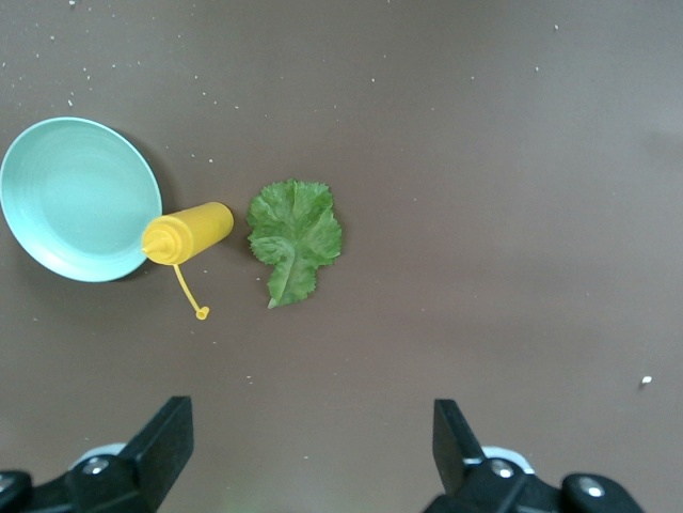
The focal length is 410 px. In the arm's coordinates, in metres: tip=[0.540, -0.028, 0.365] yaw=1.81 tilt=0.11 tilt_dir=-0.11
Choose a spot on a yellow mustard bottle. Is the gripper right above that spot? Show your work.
Yellow mustard bottle: pixel (192, 233)
Going straight down, the gripper lands at: (344, 240)
Error right in the image ≈ -0.141 m
Error up in the image ≈ 0.031 m
Image right, in the arm's axes = (cos(yaw), sin(yaw)) = (cos(1.81), sin(1.81)) = (-0.237, 0.972)
Image up, in the arm's axes = (-sin(yaw), cos(yaw)) = (-0.972, -0.237)
Move = error right × image right + error up × image up = -0.141 × (-0.237, 0.972) + 0.031 × (-0.972, -0.237) = (0.003, -0.144) m
Target = tip + move = (0.540, -0.028) + (0.003, -0.144) = (0.543, -0.172) m
Distance to move = √(0.003² + (-0.144)²) = 0.144 m
Lined up (within 0.02 m)? 0.144 ≥ 0.02, so no
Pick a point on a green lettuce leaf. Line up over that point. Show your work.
Green lettuce leaf: pixel (294, 237)
Going straight down, the gripper lands at: (344, 240)
Error right in the image ≈ -0.062 m
Error up in the image ≈ 0.006 m
Image right, in the arm's axes = (cos(yaw), sin(yaw)) = (cos(1.81), sin(1.81)) = (-0.237, 0.972)
Image up, in the arm's axes = (-sin(yaw), cos(yaw)) = (-0.972, -0.237)
Move = error right × image right + error up × image up = -0.062 × (-0.237, 0.972) + 0.006 × (-0.972, -0.237) = (0.009, -0.062) m
Target = tip + move = (0.540, -0.028) + (0.009, -0.062) = (0.549, -0.090) m
Distance to move = √(0.009² + (-0.062)²) = 0.063 m
Already lined up (within 0.02 m)? 0.063 ≥ 0.02, so no
